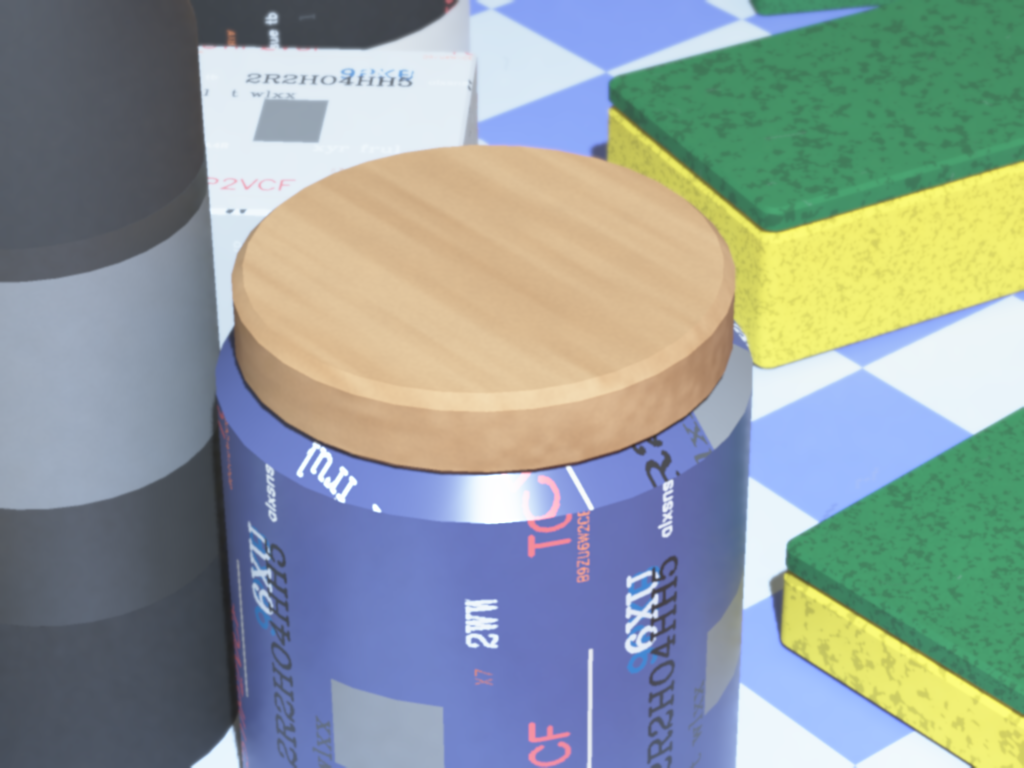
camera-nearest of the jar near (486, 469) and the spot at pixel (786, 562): the jar near (486, 469)
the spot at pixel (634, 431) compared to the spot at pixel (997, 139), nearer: the spot at pixel (634, 431)
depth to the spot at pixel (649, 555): 18.9 inches
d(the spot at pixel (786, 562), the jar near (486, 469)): 4.7 inches
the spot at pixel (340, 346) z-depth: 18.5 inches
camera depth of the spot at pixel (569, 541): 18.5 inches
